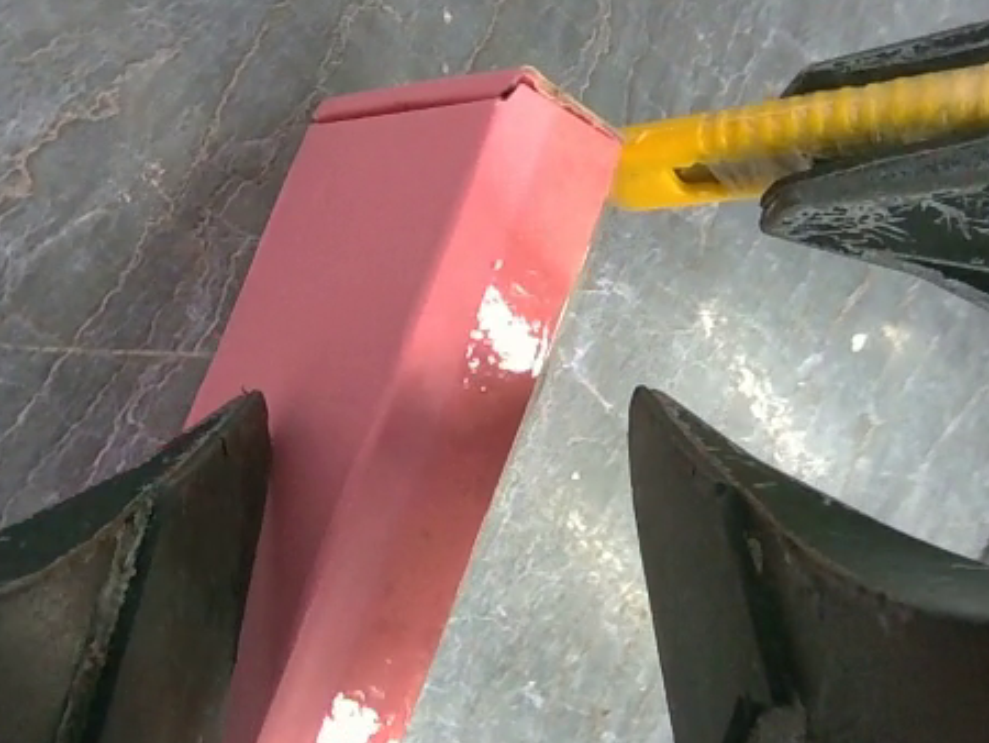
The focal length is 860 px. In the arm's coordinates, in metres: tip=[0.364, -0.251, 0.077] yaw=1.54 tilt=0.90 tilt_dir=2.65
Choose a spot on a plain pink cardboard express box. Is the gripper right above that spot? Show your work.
Plain pink cardboard express box: at (429, 231)
Going straight down, the gripper lands at: (446, 418)
Error right in the picture ~ -0.008 m
Error up in the picture ~ 0.032 m
Picture right, in the arm's axes = (cos(yaw), sin(yaw)) = (cos(1.54), sin(1.54)) = (0.031, 1.000)
Picture up, in the arm's axes = (-sin(yaw), cos(yaw)) = (-1.000, 0.031)
Move = error right * picture right + error up * picture up = -0.008 * (0.031, 1.000) + 0.032 * (-1.000, 0.031) = (-0.032, -0.007) m
Goal = tip + move = (0.364, -0.251) + (-0.032, -0.007) = (0.332, -0.258) m
Distance to move = sqrt((-0.032)**2 + (-0.007)**2) = 0.033 m
Lined up (within 0.02 m)? 0.033 >= 0.02, so no
